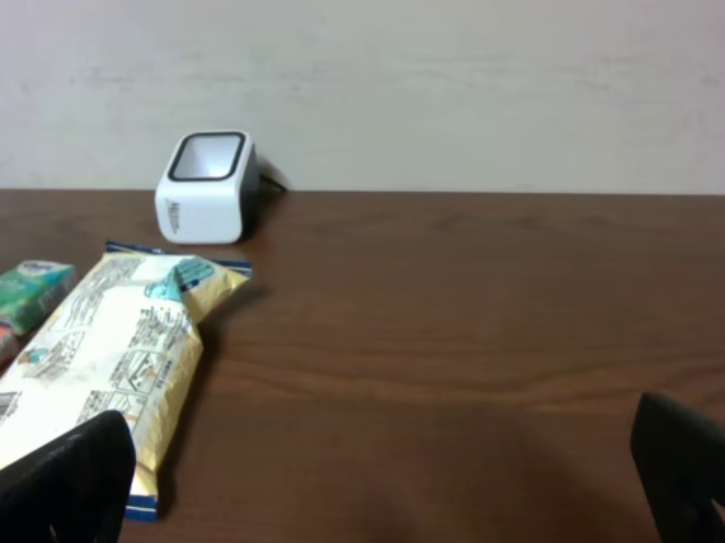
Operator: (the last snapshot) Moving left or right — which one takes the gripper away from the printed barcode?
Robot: right
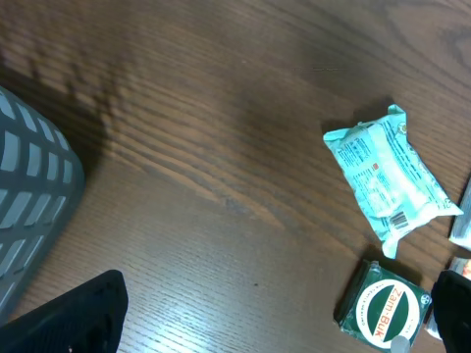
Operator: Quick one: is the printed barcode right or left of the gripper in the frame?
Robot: right
